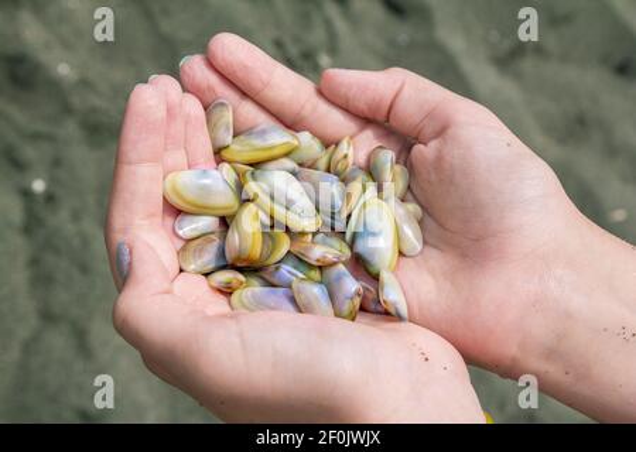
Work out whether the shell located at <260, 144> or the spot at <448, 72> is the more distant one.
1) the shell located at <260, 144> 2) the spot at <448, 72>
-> 2)
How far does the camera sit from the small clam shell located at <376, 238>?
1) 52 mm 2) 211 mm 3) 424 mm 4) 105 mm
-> 3)
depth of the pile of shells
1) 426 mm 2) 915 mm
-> 1)
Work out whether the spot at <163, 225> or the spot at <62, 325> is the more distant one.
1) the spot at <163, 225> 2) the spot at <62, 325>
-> 2)
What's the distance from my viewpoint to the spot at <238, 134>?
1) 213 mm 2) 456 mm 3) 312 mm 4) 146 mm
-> 2)
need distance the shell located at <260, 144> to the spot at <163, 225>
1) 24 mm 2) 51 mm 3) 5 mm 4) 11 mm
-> 2)
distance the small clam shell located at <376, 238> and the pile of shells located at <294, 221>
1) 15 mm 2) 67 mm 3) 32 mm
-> 3)
